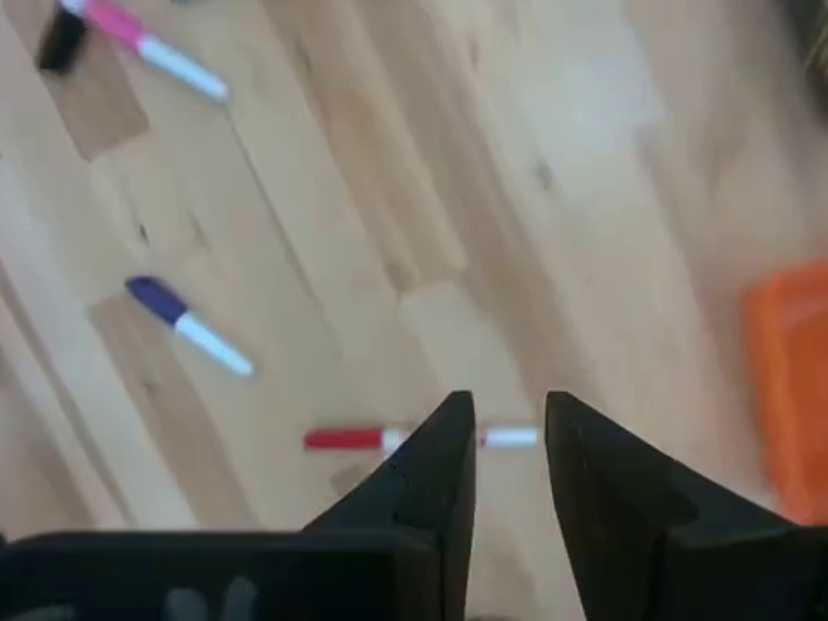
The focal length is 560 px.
Operator: Is the purple marker at <149, 290> rightward of where the gripper currently is? Return a boolean.
Robot: False
Operator: Which way is the pink-and-white marker at <195, 75>, left or right of the gripper jaws?
Robot: left
Operator: To have my jaws aim straight at the pink-and-white marker at <195, 75>, which way in my camera view: up or down?
Robot: up
Operator: Looking down the gripper's axis, how far ahead of the tips is the purple marker at <149, 290> (centimetres)?
Robot: 21.0
Operator: Along the direction of approach, how far does the pink-and-white marker at <195, 75> lie ahead of the tips (centimetres)?
Robot: 23.2
